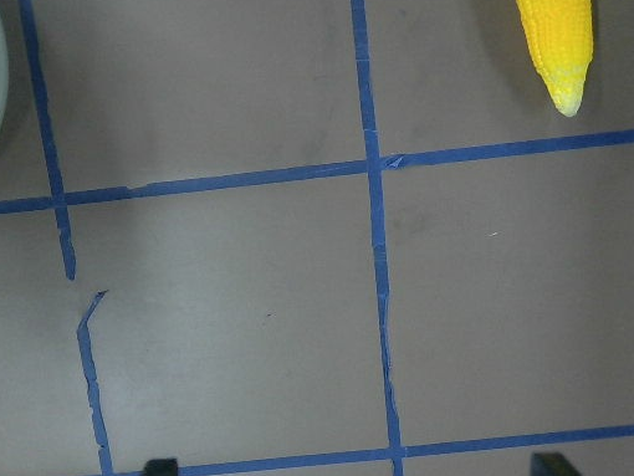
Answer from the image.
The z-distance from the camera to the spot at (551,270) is 459 mm.
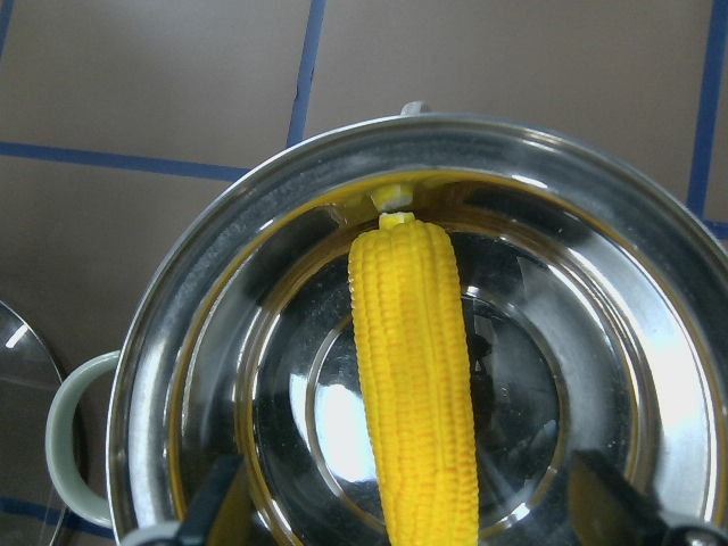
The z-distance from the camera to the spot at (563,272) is 248 mm.
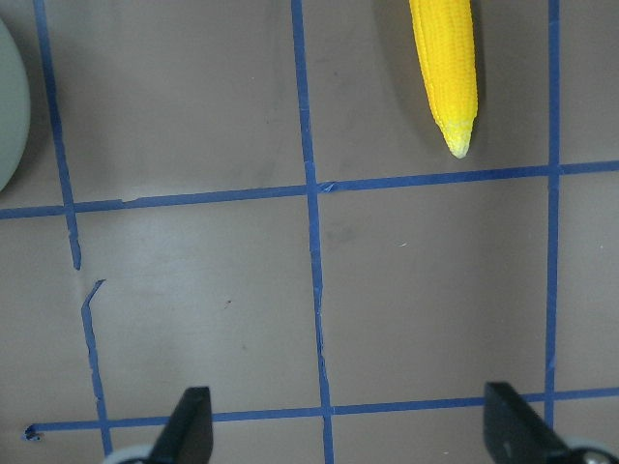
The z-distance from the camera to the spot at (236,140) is 438 mm.
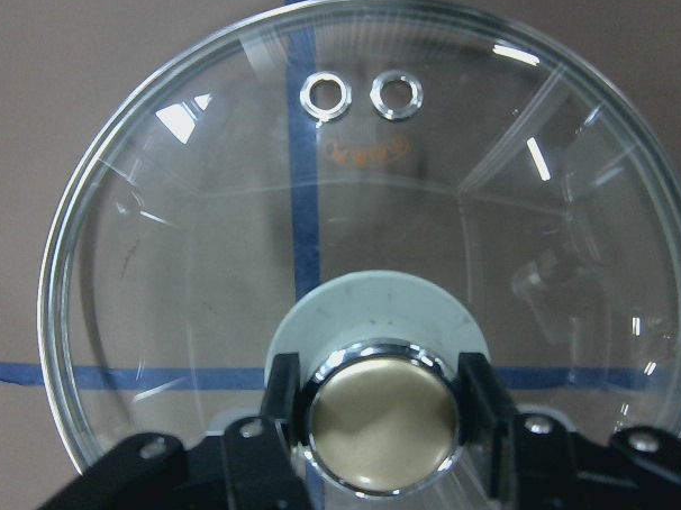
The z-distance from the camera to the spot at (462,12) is 173 mm.
